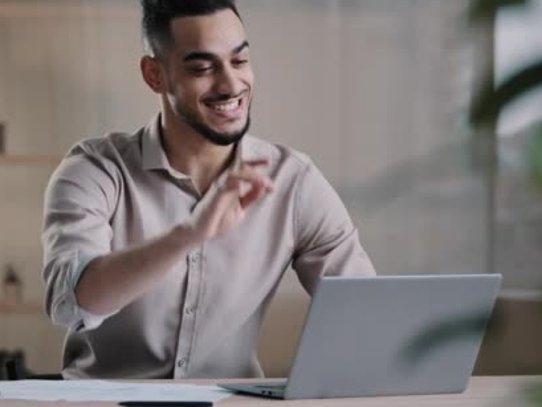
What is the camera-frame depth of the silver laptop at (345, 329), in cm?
307.8
